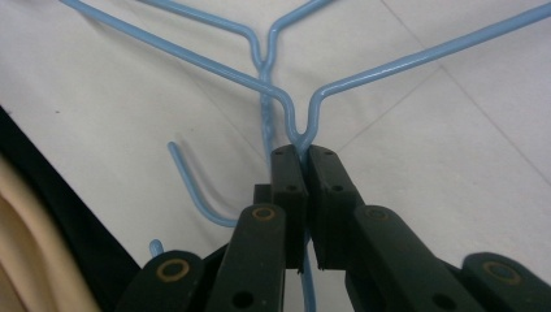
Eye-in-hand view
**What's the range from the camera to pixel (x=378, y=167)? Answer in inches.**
Close to 5.5 inches.

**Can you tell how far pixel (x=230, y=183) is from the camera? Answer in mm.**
The depth is 157 millimetres.

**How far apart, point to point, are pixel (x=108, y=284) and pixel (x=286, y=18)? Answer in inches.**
Around 10.4 inches.

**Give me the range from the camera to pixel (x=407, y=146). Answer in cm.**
I'd estimate 13.5 centimetres.

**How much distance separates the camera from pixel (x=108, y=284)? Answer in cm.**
Somewhere near 25.0 centimetres.

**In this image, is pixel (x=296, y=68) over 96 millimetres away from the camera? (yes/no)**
yes

